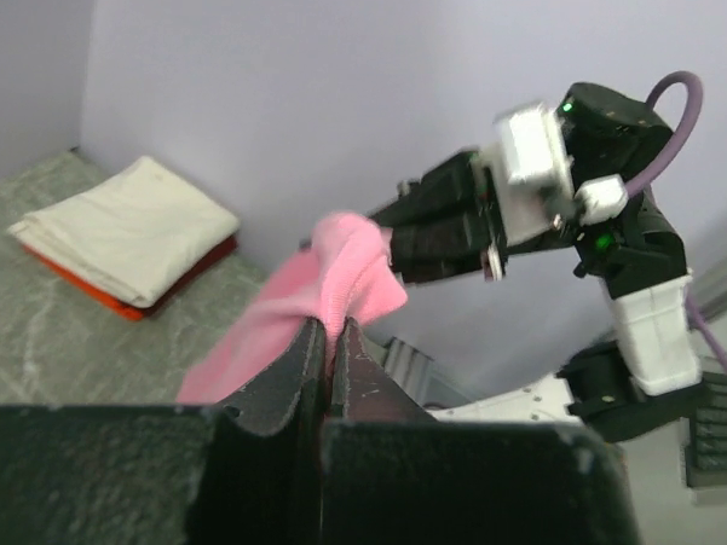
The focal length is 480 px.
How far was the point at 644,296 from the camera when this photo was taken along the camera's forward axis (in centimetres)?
36.9

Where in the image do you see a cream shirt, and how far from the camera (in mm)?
(127,225), 734 mm

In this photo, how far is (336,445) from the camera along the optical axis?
3.4 cm

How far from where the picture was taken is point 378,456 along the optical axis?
0.032 meters

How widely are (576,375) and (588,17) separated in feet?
1.389

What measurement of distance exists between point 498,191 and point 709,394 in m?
0.359

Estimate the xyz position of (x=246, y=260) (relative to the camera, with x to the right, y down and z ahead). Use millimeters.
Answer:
(-221, -23, 890)

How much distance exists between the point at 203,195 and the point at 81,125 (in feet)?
0.882

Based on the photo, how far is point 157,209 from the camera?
78.5 cm

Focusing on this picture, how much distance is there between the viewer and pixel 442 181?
0.289 m

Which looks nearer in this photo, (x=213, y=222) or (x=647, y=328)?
(x=647, y=328)

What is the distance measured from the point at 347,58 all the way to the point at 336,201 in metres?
0.228

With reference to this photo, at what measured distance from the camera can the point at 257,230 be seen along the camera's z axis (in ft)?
2.894

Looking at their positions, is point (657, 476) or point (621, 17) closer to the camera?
point (621, 17)

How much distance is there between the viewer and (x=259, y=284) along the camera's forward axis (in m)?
0.866

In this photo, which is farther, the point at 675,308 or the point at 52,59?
the point at 52,59

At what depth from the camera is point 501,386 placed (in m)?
0.936

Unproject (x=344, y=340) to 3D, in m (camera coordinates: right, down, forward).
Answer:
(-0.005, 0.017, 0.120)
